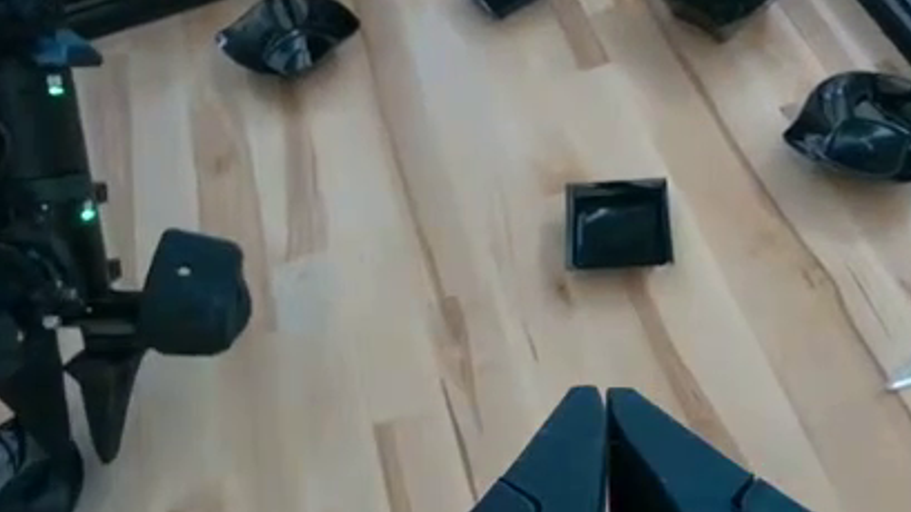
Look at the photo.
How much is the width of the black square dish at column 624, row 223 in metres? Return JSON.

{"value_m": 0.061}

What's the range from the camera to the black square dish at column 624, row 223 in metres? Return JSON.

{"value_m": 0.443}

